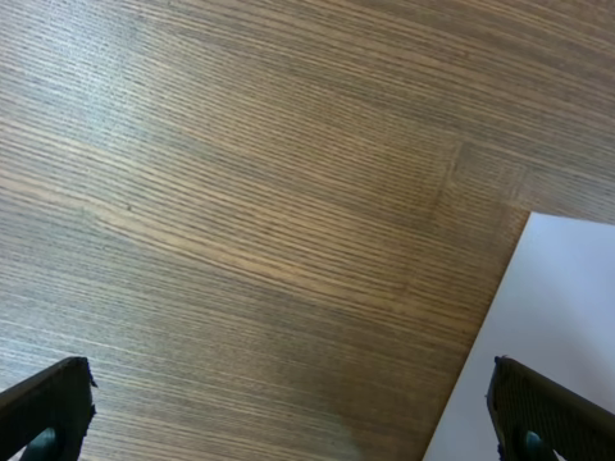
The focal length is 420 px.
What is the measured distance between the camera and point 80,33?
0.609 feet

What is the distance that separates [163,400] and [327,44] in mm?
197

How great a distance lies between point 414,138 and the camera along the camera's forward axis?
0.681 ft

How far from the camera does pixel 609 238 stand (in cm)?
17.3

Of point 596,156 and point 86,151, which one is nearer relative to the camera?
point 86,151

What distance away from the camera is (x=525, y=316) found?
0.20m

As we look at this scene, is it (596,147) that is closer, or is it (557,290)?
(557,290)

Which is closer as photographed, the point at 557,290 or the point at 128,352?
the point at 557,290

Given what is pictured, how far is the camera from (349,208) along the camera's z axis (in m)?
0.21

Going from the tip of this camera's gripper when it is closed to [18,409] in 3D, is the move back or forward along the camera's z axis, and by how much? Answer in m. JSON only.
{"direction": "back", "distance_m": 0.026}

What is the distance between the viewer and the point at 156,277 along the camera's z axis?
0.20 metres

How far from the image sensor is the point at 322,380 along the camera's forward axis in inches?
8.66

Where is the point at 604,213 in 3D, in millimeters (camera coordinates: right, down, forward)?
(156, -9, 223)

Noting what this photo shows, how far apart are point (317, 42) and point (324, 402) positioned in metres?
0.18

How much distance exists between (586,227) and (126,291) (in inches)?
8.50

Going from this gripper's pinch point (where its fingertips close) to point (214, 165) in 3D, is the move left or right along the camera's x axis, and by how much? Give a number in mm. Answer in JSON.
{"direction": "left", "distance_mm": 41}

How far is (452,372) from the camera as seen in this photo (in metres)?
0.23

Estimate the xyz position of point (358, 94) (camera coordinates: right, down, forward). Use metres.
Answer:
(0.024, -0.066, 0.202)

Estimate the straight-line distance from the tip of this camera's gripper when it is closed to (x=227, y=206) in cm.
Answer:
12.2

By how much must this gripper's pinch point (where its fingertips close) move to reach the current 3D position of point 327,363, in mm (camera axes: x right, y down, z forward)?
(15, 36, 124)

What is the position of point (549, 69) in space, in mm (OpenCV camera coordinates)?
(120, -80, 210)

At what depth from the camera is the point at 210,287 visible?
0.21 metres

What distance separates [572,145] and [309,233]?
0.466ft

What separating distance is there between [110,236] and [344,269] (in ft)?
0.38

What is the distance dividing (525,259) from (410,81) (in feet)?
0.34
